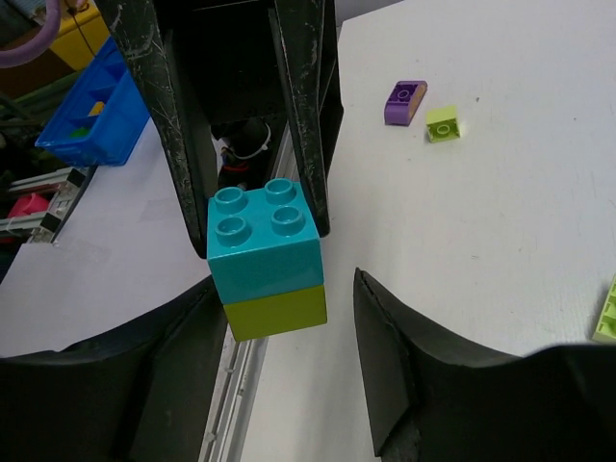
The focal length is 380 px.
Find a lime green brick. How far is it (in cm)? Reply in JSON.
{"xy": [295, 310], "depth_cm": 12.0}
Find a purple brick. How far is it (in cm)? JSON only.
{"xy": [405, 98], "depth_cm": 45.1}
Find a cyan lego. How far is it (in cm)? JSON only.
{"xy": [264, 245], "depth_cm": 10.3}
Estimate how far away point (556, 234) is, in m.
0.320
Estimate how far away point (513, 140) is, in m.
0.382
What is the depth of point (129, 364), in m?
0.065
